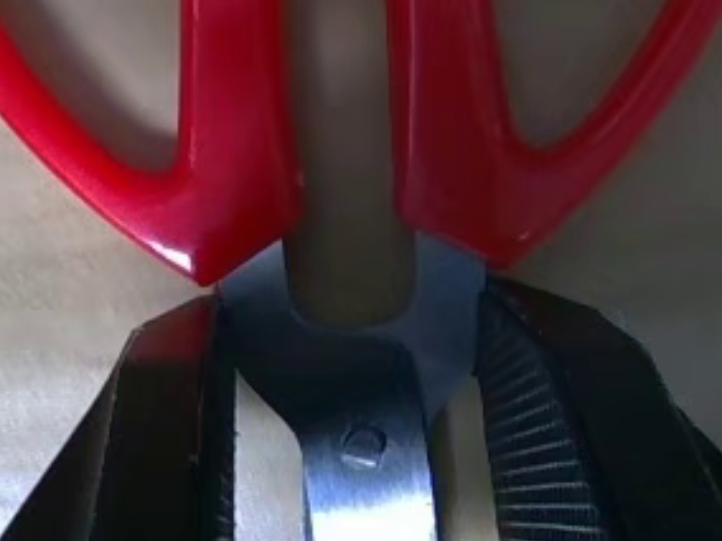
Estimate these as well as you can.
**Report the point-to-point distance between pixel (100, 232) and pixel (400, 478). In inches, please. Format: JSON**
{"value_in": 1.6}

**Report the point-to-point distance between pixel (680, 158) and pixel (296, 179). In inches, please. Format: JSON**
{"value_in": 1.5}

**Report the point-to-point distance between pixel (110, 270) and pixel (446, 333). In inches, please. Format: JSON**
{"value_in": 1.4}

**Pixel (100, 232): more than 5.2 inches from the lens or not? Format: JSON**
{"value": false}

**Checking: how far is pixel (296, 179) from my camera right now in inches? Format: JSON**
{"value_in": 4.1}

